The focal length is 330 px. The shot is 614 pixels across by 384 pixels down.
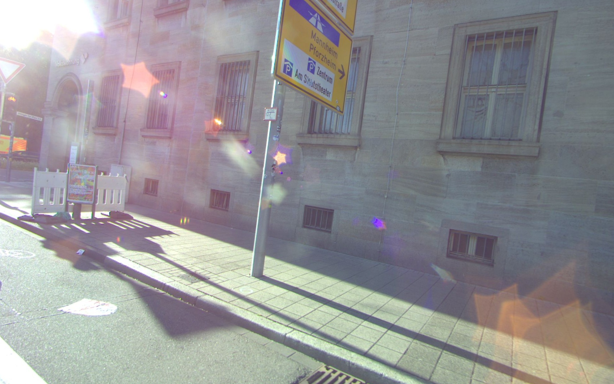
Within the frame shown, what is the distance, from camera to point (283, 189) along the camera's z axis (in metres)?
8.47

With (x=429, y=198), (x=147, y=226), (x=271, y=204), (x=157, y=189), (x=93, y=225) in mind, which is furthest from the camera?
(x=157, y=189)

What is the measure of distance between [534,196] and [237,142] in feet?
23.2

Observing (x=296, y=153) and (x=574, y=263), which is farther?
(x=296, y=153)

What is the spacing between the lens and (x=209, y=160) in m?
10.0

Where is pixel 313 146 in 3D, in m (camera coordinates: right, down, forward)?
(0.15, -1.05, 8.01)

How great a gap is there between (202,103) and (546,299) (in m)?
9.74

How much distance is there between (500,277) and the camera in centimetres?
580

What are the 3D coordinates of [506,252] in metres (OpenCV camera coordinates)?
(3.53, 1.03, 5.79)

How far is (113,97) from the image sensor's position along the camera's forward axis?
42.9 ft

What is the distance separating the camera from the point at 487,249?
612cm

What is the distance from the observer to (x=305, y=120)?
819 centimetres

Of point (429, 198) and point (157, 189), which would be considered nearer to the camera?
point (429, 198)

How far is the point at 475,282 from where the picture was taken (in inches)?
237

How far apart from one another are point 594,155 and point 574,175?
0.39 m

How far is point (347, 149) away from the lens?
758cm

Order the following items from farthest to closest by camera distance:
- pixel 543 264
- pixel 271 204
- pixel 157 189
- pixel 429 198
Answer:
pixel 157 189, pixel 429 198, pixel 543 264, pixel 271 204

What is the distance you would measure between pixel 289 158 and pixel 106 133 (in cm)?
876

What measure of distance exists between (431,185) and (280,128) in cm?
329

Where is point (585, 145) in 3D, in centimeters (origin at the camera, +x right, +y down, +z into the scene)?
(450, -72, 530)

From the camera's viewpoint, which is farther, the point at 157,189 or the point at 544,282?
the point at 157,189

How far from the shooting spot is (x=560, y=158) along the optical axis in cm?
548

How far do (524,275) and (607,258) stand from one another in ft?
3.81
